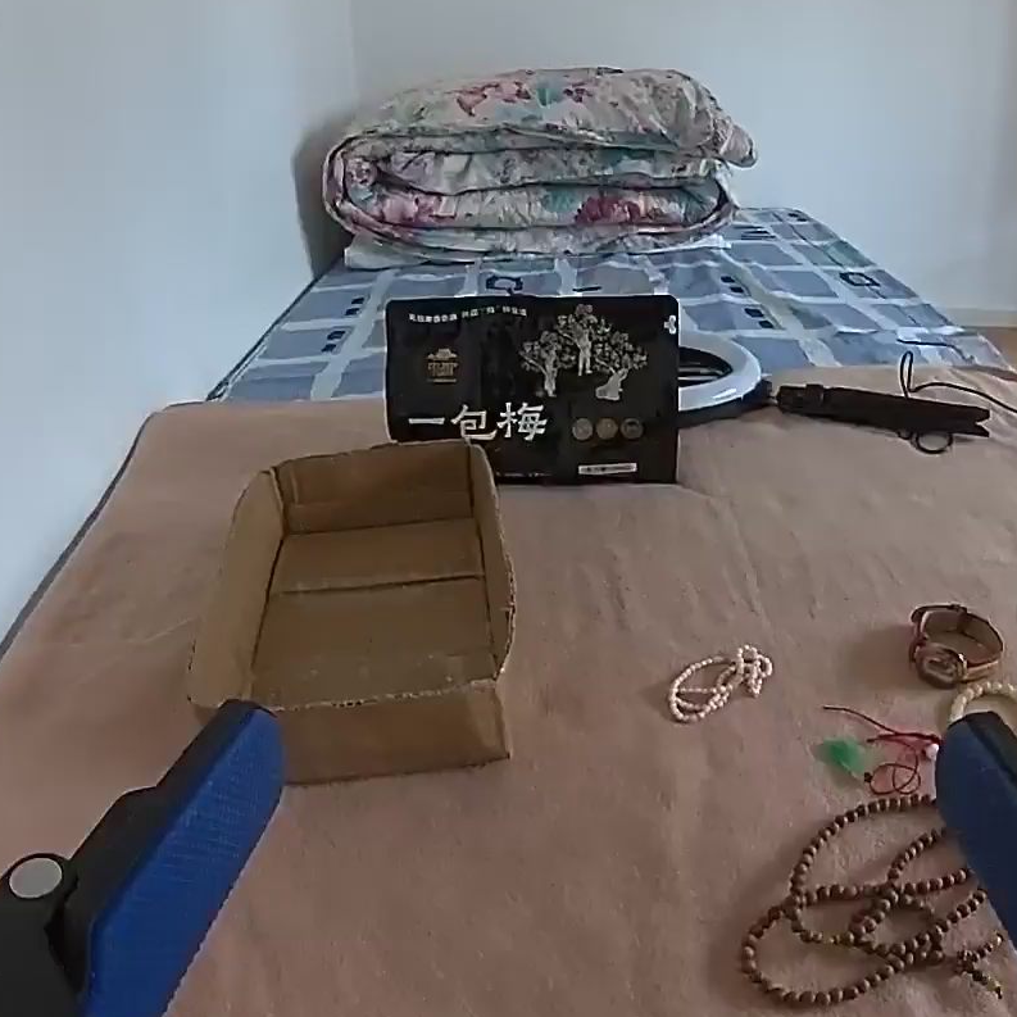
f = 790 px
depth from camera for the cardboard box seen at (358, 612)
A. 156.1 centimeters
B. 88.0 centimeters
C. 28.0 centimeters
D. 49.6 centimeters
D.

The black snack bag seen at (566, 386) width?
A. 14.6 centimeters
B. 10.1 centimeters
A.

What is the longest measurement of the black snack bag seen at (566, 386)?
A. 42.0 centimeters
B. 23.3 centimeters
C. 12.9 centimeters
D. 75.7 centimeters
B.

